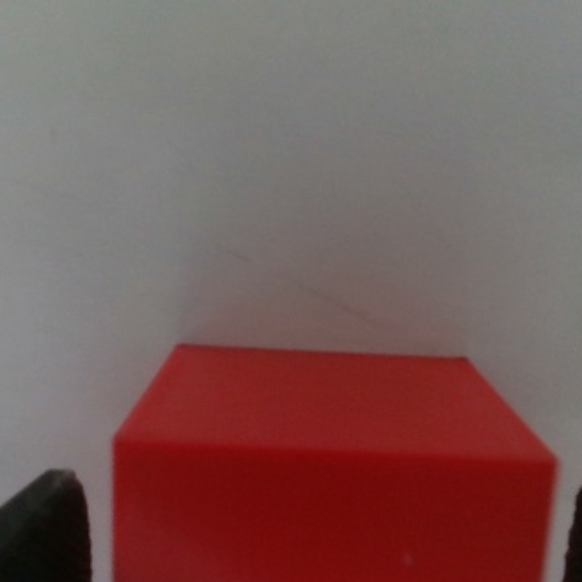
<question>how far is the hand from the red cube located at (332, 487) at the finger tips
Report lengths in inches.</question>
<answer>Approximately 0.9in.</answer>
